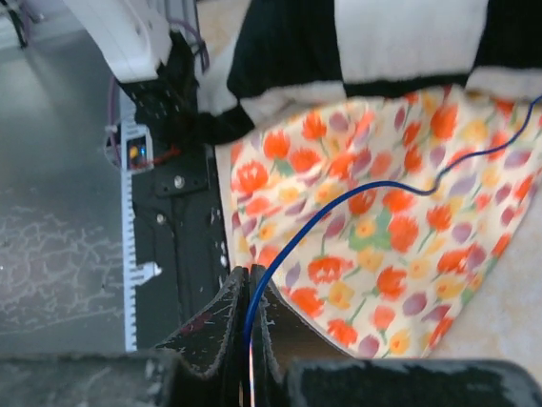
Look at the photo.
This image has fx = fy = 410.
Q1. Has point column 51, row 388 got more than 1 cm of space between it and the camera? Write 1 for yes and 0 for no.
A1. 1

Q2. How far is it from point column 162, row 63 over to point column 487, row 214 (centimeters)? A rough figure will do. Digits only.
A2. 39

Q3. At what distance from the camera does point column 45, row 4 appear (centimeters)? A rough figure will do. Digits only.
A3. 70

